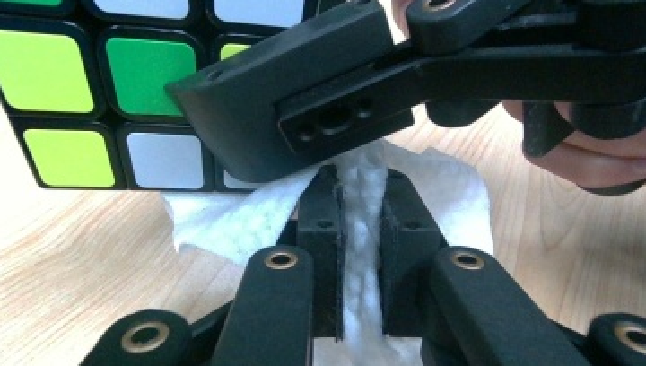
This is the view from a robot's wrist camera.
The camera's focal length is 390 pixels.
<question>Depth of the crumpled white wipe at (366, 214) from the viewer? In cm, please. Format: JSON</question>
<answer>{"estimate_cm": 10.8}</answer>
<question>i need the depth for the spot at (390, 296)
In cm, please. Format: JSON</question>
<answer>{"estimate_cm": 9.3}</answer>
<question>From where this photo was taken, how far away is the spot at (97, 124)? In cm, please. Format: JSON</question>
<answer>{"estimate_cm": 6.2}</answer>
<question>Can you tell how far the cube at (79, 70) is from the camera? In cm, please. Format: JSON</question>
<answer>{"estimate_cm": 5.6}</answer>
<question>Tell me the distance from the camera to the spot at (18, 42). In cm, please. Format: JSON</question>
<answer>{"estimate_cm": 5.2}</answer>
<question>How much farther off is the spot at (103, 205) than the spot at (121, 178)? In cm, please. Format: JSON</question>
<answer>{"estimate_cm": 11.0}</answer>
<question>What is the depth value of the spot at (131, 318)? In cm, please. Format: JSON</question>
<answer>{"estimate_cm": 7.0}</answer>
